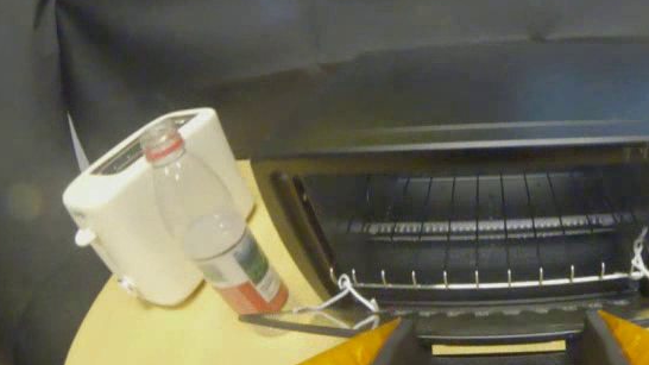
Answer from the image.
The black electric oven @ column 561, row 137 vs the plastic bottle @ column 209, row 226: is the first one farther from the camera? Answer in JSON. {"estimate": false}
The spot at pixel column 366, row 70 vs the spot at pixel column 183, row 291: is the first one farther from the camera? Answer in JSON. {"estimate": false}
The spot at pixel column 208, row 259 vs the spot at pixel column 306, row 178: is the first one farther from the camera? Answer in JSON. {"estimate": true}
